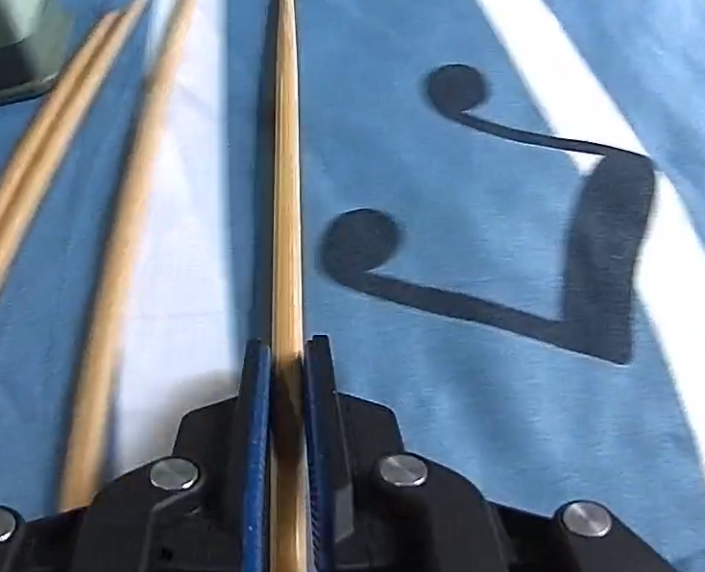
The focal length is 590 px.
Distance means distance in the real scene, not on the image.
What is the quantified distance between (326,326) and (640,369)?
7.8 centimetres

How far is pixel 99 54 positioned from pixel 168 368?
12.9 cm

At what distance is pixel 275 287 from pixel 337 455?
0.200ft

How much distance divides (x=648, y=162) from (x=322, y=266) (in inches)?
4.24

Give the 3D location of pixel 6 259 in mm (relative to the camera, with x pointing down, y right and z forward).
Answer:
(-5, -97, 147)

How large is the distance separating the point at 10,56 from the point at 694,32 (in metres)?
0.276

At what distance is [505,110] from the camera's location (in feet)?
0.588

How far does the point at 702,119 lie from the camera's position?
0.588ft

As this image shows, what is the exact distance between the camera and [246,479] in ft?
0.274

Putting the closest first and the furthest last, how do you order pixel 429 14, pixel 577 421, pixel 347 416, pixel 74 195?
pixel 347 416, pixel 577 421, pixel 74 195, pixel 429 14

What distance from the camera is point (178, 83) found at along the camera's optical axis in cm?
18.7

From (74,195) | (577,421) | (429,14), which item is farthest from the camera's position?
(429,14)

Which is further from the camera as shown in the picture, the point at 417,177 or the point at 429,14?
the point at 429,14

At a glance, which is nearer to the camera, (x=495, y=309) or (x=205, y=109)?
(x=495, y=309)

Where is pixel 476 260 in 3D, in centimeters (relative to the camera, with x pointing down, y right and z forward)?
(-0.6, 3.2, 14.9)

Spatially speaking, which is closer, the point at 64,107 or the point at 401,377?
the point at 401,377

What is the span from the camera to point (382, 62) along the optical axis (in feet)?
0.632

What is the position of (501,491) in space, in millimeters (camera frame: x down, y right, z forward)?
(44, 32, 119)

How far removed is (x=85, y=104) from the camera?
180 mm

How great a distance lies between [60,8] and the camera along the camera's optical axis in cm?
20.0

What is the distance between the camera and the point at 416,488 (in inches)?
3.17

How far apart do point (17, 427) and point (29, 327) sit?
0.028 meters

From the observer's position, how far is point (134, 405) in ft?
0.422
